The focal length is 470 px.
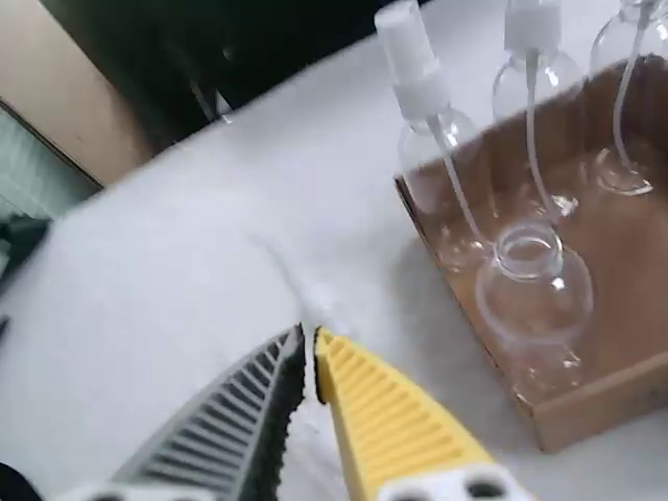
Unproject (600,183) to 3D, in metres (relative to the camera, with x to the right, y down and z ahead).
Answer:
(0.164, -0.043, 0.293)

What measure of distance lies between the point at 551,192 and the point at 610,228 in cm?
3.8

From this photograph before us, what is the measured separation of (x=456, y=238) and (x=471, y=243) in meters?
0.010

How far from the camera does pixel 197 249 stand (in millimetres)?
383

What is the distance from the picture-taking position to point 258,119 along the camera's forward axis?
1.513 ft

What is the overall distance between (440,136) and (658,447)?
16.1 cm

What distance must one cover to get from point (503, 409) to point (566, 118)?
153 mm

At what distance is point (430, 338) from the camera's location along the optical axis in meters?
0.262

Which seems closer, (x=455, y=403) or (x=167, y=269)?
(x=455, y=403)

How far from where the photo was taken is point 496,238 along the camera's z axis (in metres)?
0.295

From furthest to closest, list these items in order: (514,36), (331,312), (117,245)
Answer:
(117,245), (331,312), (514,36)

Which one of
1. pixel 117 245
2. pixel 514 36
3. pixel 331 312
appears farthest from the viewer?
pixel 117 245

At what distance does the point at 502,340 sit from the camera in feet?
0.828

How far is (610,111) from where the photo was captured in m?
0.260

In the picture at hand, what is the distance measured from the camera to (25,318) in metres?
0.429

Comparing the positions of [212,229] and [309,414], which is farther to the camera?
[212,229]

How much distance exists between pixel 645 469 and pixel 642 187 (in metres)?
0.164

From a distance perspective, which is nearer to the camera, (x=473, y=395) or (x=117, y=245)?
(x=473, y=395)

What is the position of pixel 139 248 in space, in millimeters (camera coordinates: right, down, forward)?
(-173, -3, 415)

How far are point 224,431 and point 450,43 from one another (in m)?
0.398

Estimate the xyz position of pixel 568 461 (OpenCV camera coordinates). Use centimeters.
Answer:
(10.1, 9.1, 20.4)

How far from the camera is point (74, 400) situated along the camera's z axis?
1.142 feet

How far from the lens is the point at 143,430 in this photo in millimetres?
308
